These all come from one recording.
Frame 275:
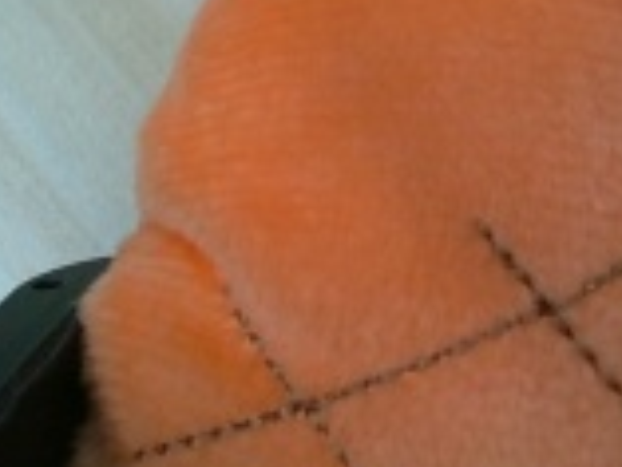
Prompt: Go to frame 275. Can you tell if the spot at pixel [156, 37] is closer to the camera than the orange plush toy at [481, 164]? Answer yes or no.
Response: No.

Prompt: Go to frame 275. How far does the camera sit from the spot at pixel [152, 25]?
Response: 136 mm.

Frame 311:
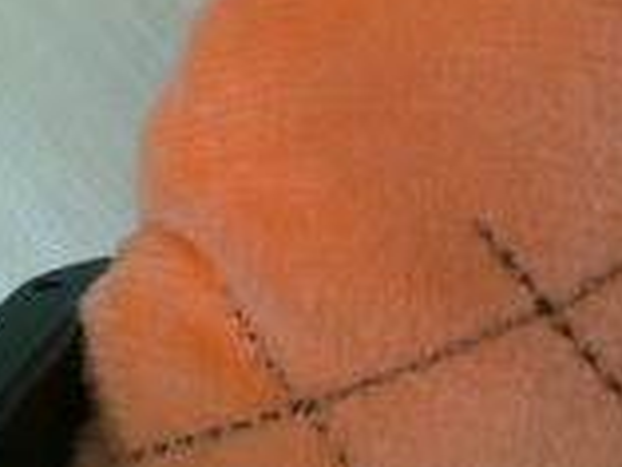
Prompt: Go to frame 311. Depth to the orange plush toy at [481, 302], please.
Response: 58 mm.

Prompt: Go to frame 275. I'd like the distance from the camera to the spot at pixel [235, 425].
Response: 63 mm.

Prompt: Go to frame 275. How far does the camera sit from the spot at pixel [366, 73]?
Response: 62 mm.

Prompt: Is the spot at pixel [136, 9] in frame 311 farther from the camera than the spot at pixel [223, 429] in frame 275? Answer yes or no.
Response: Yes.

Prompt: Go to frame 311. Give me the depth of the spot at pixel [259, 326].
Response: 62 mm.

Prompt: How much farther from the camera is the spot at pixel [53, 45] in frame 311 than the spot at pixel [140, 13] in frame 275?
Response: 51 mm.

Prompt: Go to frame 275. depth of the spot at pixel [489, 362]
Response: 58 mm.

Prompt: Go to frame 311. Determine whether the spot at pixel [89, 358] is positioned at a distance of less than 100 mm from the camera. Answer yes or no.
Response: Yes.

